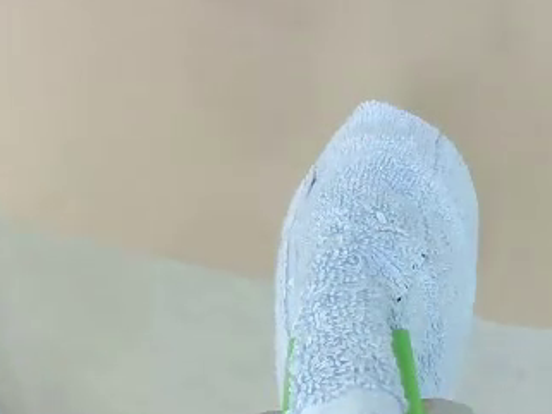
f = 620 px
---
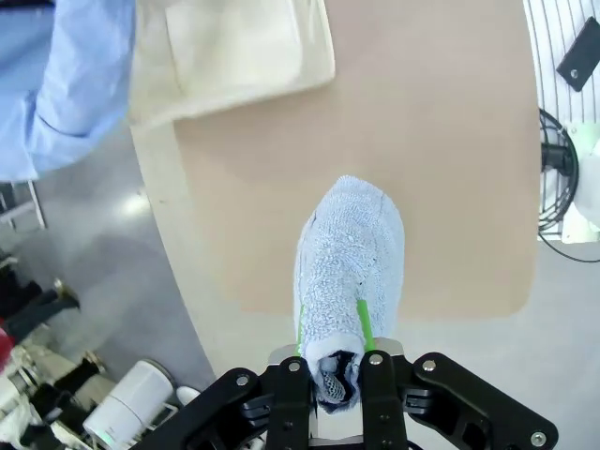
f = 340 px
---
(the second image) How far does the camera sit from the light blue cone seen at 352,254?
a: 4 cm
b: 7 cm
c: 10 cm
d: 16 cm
d
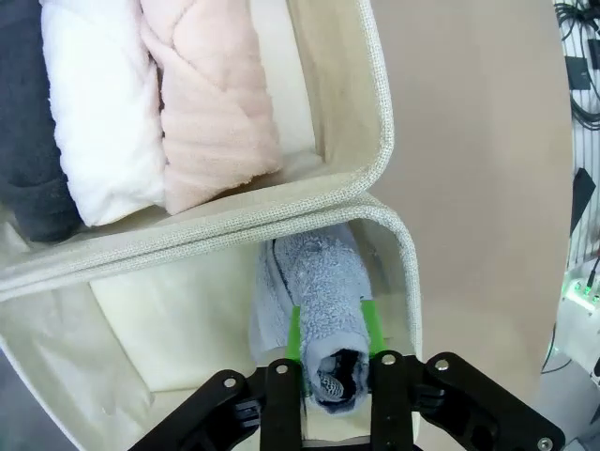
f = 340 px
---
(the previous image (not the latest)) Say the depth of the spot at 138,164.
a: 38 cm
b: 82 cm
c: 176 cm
c
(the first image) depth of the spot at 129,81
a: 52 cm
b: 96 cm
a
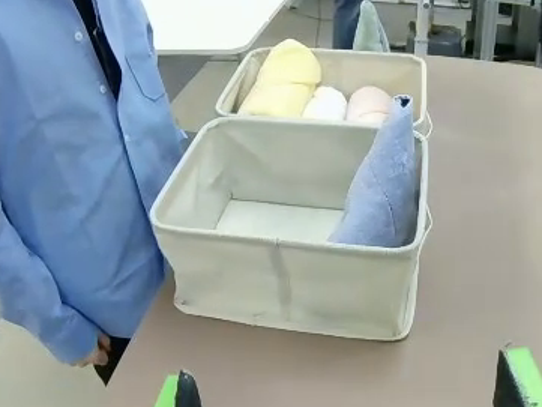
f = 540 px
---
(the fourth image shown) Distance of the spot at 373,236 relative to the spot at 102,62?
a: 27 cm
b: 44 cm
b
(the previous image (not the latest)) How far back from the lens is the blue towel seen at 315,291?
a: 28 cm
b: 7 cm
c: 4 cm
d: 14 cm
d
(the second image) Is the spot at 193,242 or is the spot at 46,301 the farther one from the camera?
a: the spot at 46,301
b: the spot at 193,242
a
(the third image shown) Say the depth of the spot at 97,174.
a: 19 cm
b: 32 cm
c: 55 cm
a
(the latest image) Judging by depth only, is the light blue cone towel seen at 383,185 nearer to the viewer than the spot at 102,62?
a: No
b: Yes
b
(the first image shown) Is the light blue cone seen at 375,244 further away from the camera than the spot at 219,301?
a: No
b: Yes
a
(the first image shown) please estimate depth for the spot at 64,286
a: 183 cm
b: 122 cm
a
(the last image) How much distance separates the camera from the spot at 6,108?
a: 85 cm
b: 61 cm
b
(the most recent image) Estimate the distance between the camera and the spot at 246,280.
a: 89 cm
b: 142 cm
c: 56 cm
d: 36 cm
c
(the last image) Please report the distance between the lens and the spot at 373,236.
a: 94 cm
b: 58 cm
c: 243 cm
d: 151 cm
b
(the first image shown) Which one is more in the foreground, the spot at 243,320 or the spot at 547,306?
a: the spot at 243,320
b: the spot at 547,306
b
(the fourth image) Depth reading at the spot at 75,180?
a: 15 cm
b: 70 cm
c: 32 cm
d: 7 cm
b
